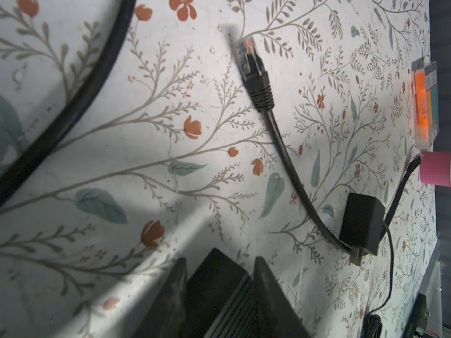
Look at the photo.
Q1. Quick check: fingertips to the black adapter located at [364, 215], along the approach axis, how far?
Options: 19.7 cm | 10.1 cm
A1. 10.1 cm

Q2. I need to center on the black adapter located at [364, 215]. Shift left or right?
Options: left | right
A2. right

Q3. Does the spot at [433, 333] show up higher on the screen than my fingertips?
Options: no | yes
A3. no

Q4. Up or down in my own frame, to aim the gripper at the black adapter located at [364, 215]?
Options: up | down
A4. down

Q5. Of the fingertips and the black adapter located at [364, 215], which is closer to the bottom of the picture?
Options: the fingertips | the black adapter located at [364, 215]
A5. the fingertips

